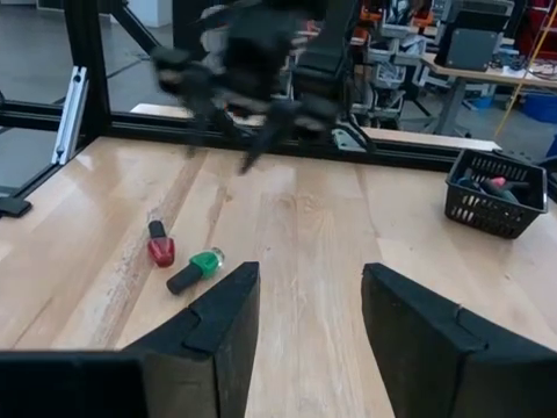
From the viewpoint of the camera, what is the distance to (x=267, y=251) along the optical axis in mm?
399

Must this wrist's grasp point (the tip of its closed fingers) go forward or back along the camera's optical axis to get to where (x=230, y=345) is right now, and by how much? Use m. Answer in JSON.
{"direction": "back", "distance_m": 0.042}

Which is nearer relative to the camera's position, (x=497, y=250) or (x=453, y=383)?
(x=453, y=383)

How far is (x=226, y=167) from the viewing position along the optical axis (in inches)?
21.92

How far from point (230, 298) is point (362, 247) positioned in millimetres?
359

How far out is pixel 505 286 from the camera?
38.9cm

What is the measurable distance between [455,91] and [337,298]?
2.389m

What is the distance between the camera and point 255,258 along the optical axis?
38.8 cm

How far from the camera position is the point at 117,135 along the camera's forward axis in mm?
608

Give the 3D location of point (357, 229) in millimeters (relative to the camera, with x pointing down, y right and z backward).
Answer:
(24, 95, -452)

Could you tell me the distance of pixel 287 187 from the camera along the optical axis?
52.3cm

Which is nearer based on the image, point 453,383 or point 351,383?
point 453,383

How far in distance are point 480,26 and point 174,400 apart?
238.7 centimetres

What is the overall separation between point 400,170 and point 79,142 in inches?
20.05

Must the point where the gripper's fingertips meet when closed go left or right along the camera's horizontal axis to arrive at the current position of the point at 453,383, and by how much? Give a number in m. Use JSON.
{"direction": "right", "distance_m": 0.019}

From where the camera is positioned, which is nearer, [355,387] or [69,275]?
[355,387]

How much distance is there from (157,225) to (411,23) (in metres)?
1.993

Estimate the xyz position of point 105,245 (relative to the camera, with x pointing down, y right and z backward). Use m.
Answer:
(0.037, -0.177, -0.379)

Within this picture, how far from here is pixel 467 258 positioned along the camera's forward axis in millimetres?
423

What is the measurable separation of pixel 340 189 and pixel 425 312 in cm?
46.9

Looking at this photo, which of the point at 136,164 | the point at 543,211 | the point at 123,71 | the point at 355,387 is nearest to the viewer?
the point at 355,387

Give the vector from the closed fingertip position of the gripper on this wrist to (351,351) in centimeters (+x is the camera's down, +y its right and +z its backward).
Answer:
(9.5, 4.9, -19.2)

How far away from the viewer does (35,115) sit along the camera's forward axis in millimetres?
601

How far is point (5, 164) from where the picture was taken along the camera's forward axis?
205.4cm

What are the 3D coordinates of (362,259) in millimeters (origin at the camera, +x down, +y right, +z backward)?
(54, 90, -404)

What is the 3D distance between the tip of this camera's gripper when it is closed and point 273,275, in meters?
0.263

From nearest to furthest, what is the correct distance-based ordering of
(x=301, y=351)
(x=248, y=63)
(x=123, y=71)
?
(x=301, y=351) → (x=248, y=63) → (x=123, y=71)
